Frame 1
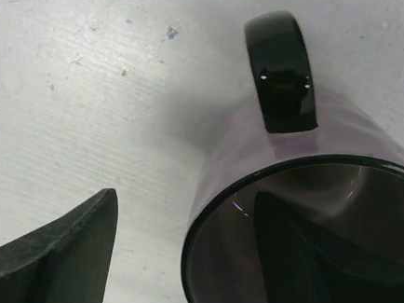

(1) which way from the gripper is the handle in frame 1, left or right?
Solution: right
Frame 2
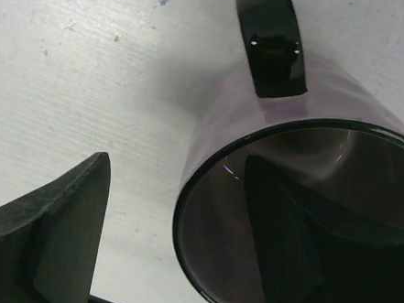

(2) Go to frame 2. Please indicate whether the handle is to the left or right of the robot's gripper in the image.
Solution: right
